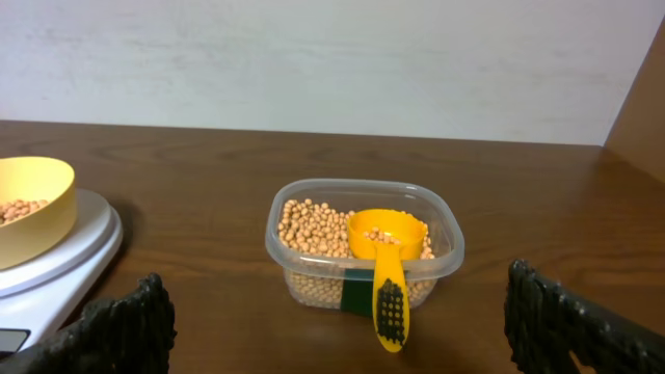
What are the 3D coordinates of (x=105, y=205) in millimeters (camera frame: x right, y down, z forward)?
(-227, 20, 339)

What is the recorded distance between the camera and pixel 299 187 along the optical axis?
1.061 ft

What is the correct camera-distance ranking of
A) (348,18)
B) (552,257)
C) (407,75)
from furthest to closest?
(407,75) → (348,18) → (552,257)

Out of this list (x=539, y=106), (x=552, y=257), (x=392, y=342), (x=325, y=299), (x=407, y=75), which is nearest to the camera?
(x=392, y=342)

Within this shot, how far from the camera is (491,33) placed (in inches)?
21.60

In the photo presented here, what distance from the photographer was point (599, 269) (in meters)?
0.36

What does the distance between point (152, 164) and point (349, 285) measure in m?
0.37

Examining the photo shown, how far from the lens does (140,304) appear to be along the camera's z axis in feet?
0.27

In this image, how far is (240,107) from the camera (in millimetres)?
591

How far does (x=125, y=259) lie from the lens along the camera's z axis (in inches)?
12.94

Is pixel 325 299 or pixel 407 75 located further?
pixel 407 75

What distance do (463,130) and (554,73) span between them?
176 mm

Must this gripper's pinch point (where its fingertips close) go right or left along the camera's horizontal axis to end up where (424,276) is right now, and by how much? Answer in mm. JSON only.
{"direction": "right", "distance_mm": 69}

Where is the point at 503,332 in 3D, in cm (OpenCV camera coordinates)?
(14.7, 12.5, 28.3)

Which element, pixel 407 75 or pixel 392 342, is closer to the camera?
pixel 392 342

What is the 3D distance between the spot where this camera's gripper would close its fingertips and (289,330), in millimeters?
200

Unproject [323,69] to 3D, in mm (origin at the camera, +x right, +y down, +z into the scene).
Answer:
(-10, -195, 565)

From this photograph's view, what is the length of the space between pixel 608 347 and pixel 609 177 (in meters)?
0.63

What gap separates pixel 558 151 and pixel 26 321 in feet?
2.52

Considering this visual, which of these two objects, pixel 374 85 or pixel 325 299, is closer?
pixel 325 299

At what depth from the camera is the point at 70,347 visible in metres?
0.06

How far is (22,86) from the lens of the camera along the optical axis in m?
0.56

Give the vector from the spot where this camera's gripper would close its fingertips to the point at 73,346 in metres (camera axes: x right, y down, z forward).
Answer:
(-0.048, -0.004, -0.032)

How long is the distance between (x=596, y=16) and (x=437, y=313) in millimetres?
571

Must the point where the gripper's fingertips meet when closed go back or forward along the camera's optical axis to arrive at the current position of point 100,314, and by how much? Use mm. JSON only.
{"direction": "back", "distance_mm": 22}

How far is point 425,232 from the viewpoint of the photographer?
0.29 meters

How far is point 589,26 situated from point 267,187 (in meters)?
0.58
